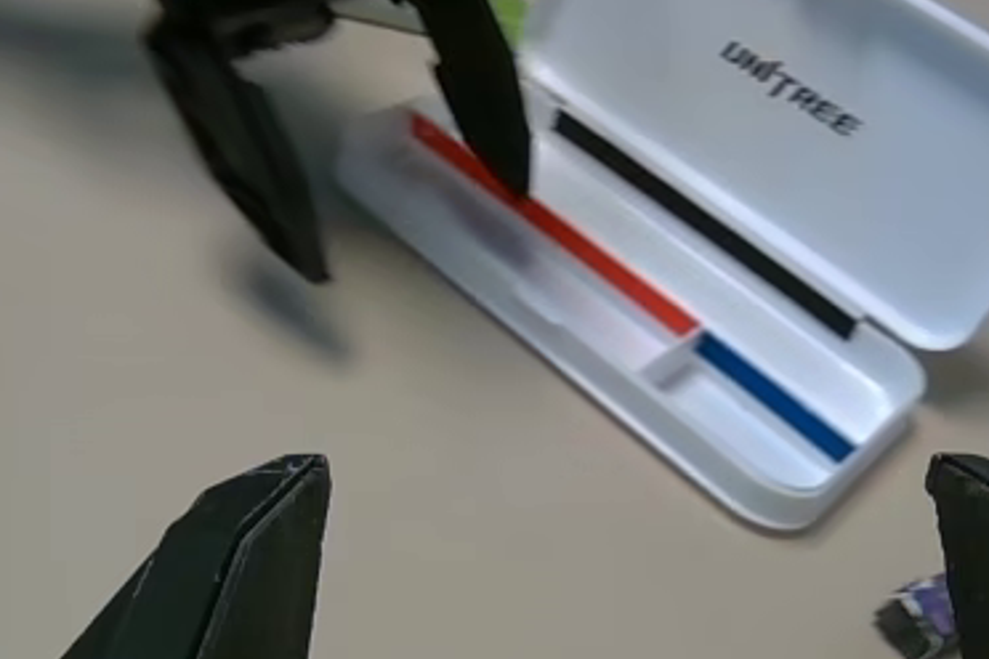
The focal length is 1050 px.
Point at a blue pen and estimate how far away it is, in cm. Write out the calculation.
Pixel: (774, 394)
Opposite edges: (700, 339), (846, 455)
Apparent span = √((846 - 700)² + (455 - 339)²) = 186 px
True span ≈ 5.7 cm
Distance from the camera = focal length × true span / apparent span = 1050 × 5.7 / 186 = 32.2 cm
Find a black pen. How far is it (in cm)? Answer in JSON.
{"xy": [708, 221], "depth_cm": 34.0}
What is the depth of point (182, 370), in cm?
28.3
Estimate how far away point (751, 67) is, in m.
0.315
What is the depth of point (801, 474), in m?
0.312
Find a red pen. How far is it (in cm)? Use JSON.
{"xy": [546, 232], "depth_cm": 34.2}
